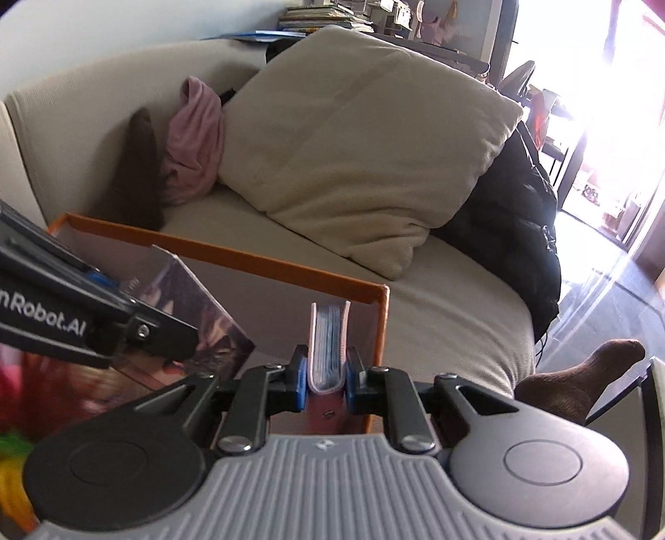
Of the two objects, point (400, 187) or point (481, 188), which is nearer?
point (400, 187)

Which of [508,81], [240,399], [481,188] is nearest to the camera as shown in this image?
[240,399]

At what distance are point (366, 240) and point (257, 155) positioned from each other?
0.653ft

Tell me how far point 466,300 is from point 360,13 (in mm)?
1226

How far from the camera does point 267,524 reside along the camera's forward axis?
0.04 metres

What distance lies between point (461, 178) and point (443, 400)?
371mm

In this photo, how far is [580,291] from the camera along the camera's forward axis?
1.22 metres

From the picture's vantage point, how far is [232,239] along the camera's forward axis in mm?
377

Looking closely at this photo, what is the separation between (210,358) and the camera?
143 millimetres

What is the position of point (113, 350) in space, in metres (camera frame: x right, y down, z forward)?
(-0.058, 0.019, 0.068)

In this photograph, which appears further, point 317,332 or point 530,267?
point 530,267

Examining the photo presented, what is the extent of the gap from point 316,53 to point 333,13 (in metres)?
0.62

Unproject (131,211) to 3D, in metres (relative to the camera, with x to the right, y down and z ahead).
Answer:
(-0.275, -0.095, 0.362)

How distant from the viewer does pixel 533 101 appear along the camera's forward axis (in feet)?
3.36

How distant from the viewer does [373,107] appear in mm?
386

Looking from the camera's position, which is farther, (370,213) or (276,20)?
(276,20)

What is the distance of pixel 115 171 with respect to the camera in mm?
379

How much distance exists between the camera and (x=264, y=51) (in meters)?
0.61

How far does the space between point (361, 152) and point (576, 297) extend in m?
1.45

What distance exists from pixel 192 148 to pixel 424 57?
1.325 ft

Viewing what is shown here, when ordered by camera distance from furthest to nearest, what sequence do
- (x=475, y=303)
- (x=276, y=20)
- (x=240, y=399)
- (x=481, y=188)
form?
(x=276, y=20), (x=481, y=188), (x=475, y=303), (x=240, y=399)

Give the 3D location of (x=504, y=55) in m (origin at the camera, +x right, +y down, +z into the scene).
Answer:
(1.106, -1.423, 1.350)

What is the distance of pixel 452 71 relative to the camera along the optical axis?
1.312 ft
